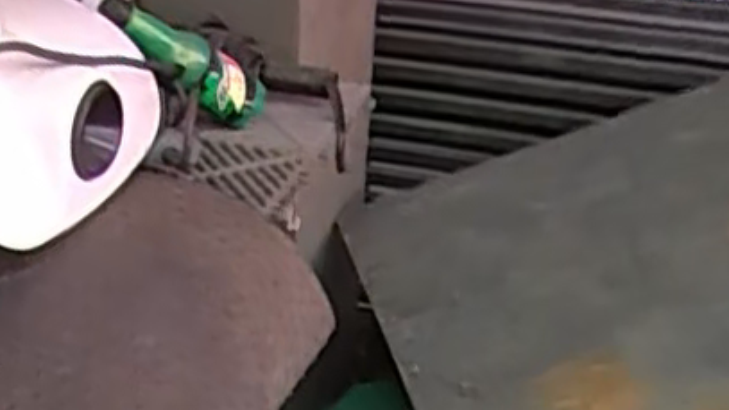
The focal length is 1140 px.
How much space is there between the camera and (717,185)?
1.42m

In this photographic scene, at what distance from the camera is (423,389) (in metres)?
1.06

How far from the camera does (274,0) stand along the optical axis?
49.78 inches

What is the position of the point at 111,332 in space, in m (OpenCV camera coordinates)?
(-0.163, 0.082, 0.723)

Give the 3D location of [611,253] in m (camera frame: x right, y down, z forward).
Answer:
(0.255, 0.051, 1.216)

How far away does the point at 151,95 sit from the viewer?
2.955 ft

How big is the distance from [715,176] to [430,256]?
353mm

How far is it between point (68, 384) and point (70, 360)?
2.5cm

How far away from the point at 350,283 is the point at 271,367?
81.0 cm

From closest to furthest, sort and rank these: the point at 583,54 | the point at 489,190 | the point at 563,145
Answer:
the point at 489,190 < the point at 563,145 < the point at 583,54

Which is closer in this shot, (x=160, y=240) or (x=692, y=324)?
(x=160, y=240)

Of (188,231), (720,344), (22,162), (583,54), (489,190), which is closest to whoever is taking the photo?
(22,162)

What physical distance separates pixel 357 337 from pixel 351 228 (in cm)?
22.2

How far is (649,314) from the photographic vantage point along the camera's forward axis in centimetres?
107.1

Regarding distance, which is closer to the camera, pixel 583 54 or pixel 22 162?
pixel 22 162

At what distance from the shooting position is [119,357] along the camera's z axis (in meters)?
0.70

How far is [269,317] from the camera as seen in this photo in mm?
833

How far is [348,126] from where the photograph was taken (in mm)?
1265

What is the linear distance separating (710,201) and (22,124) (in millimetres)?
881

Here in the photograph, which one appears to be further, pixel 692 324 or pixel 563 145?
pixel 563 145

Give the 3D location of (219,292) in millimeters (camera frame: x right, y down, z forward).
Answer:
(-103, 62, 800)

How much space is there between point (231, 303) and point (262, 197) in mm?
250

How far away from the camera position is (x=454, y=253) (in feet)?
4.64
